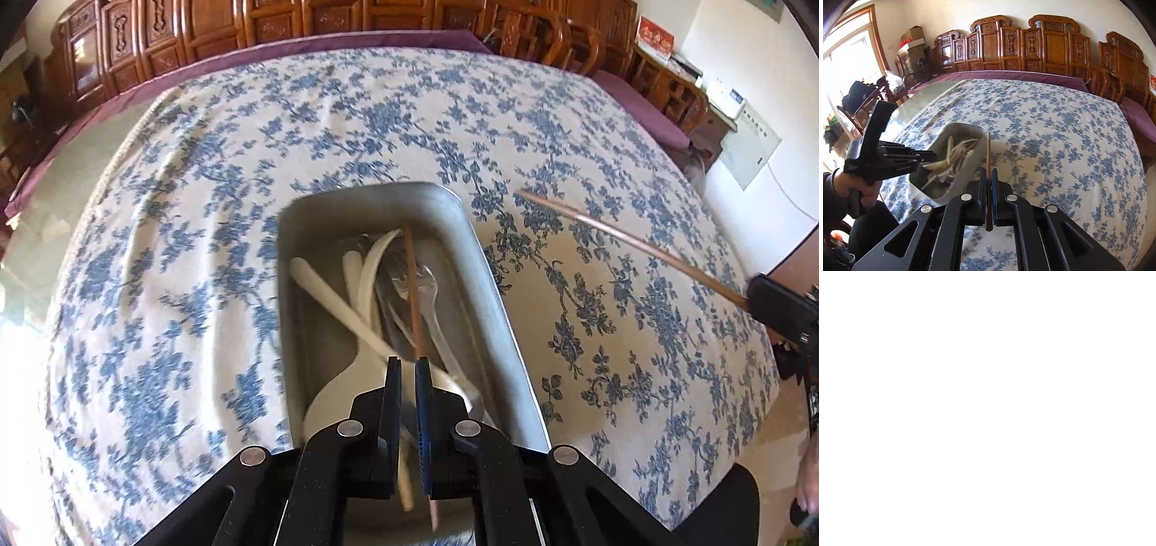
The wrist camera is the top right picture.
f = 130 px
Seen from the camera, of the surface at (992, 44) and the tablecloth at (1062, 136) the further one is the surface at (992, 44).
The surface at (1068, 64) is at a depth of 87.1 cm.
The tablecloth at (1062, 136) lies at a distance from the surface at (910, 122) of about 63.0 cm.
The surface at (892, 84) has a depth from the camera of 139.3 cm.
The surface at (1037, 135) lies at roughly 34.5 cm from the camera.
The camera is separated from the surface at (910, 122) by 53.0 cm.
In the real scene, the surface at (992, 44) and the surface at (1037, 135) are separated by 131.3 cm, point to point.
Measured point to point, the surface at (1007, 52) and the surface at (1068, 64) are 64.2 cm apart.
